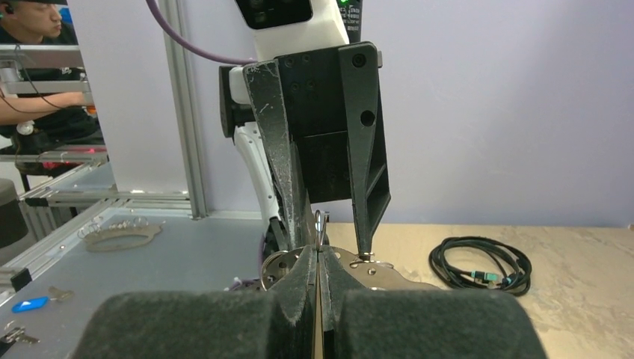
Relative to the camera, the point at (x=77, y=221) sits at a depth of 0.746 m.
Of the point at (x=66, y=56) and the point at (x=211, y=262), the one with the larger depth is the point at (x=66, y=56).
The camera is separated from the point at (x=20, y=171) by 1.409 m.
The point at (x=377, y=203) lies at roughly 0.210 m from the camera.
From the viewpoint of this photo, the point at (x=99, y=277) is 0.578 m away.
From the lens, the point at (x=165, y=155) is about 0.857 m away.
